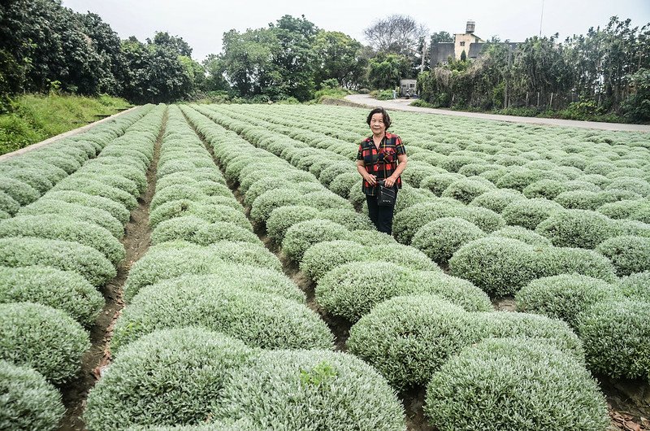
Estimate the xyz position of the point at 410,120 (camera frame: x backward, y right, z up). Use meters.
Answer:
(-31.98, 7.02, 7.75)

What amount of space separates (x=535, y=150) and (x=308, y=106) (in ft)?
153

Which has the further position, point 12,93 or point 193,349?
point 12,93

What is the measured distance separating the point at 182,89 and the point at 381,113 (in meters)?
73.8

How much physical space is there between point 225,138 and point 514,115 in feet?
108

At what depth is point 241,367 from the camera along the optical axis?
370cm

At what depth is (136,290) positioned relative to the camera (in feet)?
19.1

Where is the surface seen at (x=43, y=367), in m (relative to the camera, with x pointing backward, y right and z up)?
(-3.97, -2.86, -1.55)

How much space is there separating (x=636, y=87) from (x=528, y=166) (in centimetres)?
2555

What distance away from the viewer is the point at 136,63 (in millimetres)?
65312

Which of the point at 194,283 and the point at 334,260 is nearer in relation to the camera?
the point at 194,283

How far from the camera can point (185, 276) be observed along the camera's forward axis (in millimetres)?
5457

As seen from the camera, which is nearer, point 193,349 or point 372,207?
point 193,349

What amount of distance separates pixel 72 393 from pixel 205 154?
1328 cm

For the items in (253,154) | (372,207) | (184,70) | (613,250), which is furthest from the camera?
(184,70)

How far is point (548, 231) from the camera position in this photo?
308 inches

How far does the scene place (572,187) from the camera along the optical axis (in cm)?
1057

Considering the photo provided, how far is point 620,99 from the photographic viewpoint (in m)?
33.0

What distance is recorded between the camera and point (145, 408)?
3346mm

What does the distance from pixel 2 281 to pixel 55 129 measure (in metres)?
24.5

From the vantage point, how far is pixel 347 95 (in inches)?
3120

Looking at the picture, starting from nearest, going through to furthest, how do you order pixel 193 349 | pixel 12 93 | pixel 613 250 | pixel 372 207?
pixel 193 349 < pixel 613 250 < pixel 372 207 < pixel 12 93

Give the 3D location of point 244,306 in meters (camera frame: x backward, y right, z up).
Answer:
(-4.70, -0.97, -1.10)
